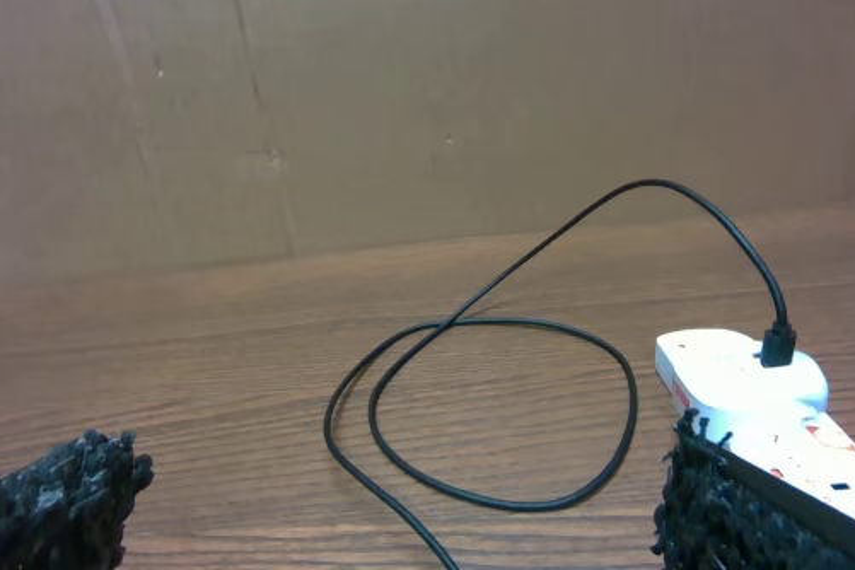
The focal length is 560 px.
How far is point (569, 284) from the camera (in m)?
0.50
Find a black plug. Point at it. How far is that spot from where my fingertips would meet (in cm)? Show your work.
Where the fingertips would meet: pixel (403, 463), depth ≈ 9.5 cm
Black plug: pixel (779, 340), depth ≈ 28.0 cm
Ahead = object depth - fingertip depth = 28.0 - 9.5 = 18.5 cm
Right of the fingertips ≈ 19.1 cm
Down from the fingertips ≈ 0.6 cm
Total distance = sqrt(ahead^2 + right^2 + down^2) = sqrt(18.5^2 + 19.1^2 + 0.6^2) = 26.6 cm
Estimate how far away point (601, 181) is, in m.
0.59
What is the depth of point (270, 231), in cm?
64.2
